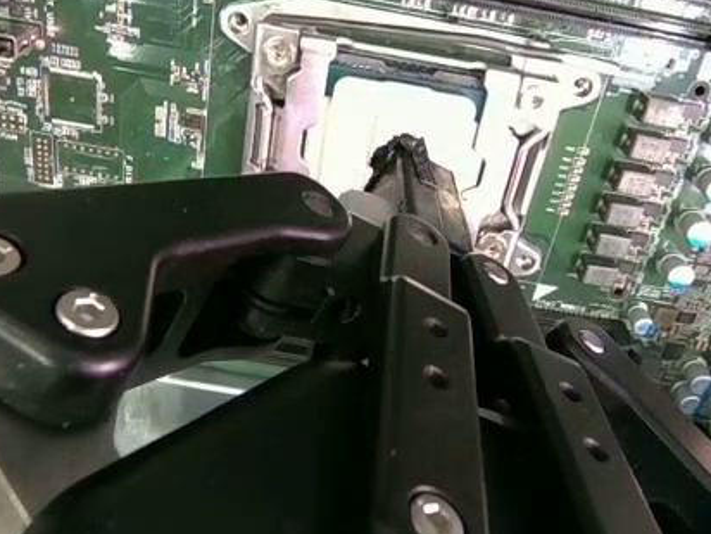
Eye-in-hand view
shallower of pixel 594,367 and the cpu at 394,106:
pixel 594,367
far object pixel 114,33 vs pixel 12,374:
pixel 114,33
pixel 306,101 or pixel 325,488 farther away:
pixel 306,101
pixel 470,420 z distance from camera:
0.081 m
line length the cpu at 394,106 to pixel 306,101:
0.024 m
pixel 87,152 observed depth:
0.204 m
